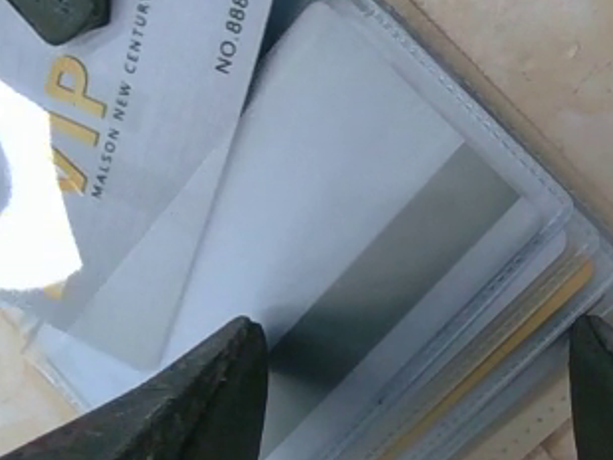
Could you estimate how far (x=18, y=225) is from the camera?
0.552 ft

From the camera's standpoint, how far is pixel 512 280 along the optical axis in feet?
0.448

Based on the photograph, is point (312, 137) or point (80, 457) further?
point (312, 137)

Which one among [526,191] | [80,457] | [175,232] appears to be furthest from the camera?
[175,232]

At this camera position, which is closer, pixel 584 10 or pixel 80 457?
pixel 80 457

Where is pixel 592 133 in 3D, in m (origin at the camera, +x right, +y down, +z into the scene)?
(0.051, -0.017, 0.147)

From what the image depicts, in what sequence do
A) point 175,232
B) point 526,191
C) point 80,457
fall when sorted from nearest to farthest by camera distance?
1. point 80,457
2. point 526,191
3. point 175,232

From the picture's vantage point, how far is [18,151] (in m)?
0.165

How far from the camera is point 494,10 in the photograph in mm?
149

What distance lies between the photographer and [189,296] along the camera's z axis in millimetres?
158

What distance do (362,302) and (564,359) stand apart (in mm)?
38

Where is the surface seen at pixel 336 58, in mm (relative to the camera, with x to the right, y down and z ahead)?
(5, -29, 144)

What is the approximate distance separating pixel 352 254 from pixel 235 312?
0.080 ft

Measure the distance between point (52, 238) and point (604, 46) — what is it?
10.6cm

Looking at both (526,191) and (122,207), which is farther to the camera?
(122,207)

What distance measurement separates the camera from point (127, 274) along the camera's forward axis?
16.3 centimetres

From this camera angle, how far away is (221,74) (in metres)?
0.149

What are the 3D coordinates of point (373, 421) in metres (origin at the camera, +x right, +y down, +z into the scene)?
(0.012, 0.033, 0.149)

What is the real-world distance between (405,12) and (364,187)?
1.37 inches

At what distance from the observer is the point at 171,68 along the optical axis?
15.1cm

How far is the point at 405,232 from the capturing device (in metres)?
0.142

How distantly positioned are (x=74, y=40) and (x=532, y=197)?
83 millimetres

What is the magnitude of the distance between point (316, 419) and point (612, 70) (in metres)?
0.080
